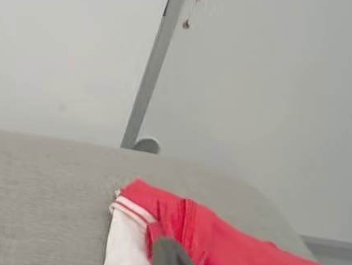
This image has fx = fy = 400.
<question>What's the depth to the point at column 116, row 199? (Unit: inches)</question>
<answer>It's 11.2 in away.</answer>
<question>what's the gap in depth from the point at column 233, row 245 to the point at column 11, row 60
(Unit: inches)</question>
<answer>About 10.5 in.</answer>
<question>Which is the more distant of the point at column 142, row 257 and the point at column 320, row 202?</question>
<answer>The point at column 320, row 202 is farther.</answer>
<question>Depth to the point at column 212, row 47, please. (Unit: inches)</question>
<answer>Depth: 24.3 in.</answer>
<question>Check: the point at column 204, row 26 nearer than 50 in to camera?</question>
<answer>yep</answer>
